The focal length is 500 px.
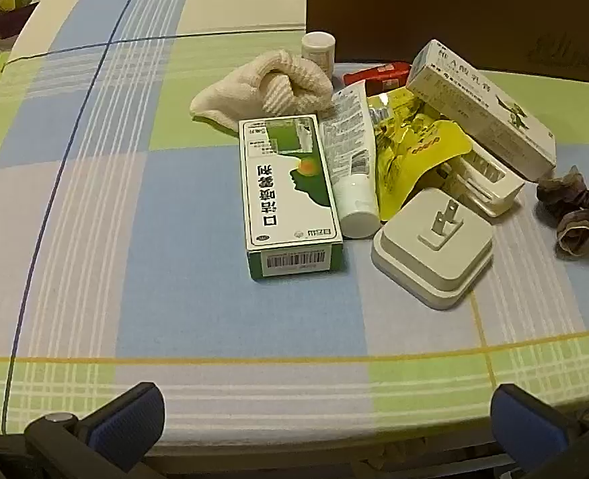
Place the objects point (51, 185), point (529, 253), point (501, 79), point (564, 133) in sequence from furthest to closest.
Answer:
point (501, 79), point (564, 133), point (51, 185), point (529, 253)

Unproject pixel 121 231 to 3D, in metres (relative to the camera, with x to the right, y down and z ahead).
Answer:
(-0.120, -0.007, 0.335)

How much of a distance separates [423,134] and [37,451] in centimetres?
30.8

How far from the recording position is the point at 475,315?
292 mm

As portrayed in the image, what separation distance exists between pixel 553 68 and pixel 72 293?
0.468 meters

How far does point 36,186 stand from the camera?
0.362 meters

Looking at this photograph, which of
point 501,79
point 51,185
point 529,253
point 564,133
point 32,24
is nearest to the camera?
point 529,253

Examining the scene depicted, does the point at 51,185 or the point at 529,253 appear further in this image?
the point at 51,185

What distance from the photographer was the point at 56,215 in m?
0.344

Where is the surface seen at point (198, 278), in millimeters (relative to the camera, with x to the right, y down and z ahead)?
(-61, 24, 311)

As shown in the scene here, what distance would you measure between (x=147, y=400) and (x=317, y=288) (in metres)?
0.186

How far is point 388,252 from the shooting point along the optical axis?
30.0 cm

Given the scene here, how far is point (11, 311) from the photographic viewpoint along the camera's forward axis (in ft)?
0.977

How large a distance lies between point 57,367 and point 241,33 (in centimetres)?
36.0

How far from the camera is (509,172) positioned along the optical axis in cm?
32.7

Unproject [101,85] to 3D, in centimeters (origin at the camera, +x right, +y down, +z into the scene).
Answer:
(-18.3, -14.6, 43.5)

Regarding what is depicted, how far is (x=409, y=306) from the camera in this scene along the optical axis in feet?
0.976

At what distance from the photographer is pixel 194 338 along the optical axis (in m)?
0.287

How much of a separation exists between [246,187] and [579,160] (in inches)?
11.01

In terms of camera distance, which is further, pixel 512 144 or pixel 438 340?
pixel 512 144

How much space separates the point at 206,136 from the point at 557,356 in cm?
30.0

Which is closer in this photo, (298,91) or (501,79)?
(298,91)

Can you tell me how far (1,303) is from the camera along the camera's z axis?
0.301 meters
